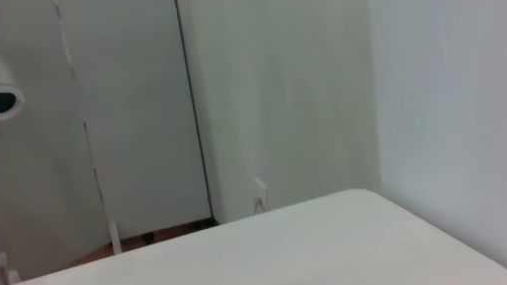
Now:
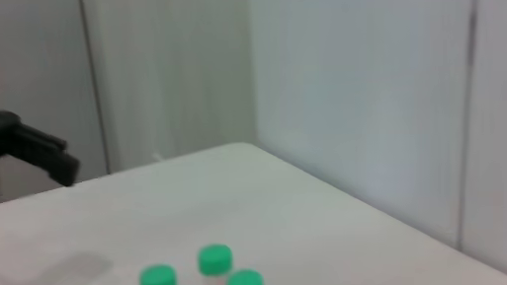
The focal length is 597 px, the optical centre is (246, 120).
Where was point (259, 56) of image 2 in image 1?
[383, 88]
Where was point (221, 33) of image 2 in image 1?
[331, 53]
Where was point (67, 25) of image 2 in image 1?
[166, 42]
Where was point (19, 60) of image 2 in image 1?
[119, 79]
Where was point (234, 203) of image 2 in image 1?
[361, 276]
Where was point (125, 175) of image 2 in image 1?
[227, 228]
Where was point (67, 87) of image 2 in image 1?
[166, 105]
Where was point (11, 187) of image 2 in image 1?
[112, 207]
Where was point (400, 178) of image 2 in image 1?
out of view
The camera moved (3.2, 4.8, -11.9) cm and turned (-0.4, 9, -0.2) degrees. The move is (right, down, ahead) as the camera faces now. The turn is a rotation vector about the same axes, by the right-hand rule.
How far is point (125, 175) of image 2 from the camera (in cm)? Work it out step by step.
Same point in image 1: (227, 228)
Lens distortion: small
Without the rotation = (227, 228) rotated by (0.4, -9, 0.2) degrees = (132, 225)
Disparity in y = 225 - 175 = 50 px
Pixels from centre = 225 - 120 = 105 px
Depth = (focal length · move down - pixels from centre · move ahead) / disparity = (597 · 4.8 - 105 · (-11.9)) / 50 = (2865.6 - (-1249.5)) / 50 = 4115.1 / 50 = 82.3 cm
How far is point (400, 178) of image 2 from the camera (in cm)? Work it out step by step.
Same point in image 1: out of view, so can't triangulate
Depth ≈ 65.6 cm
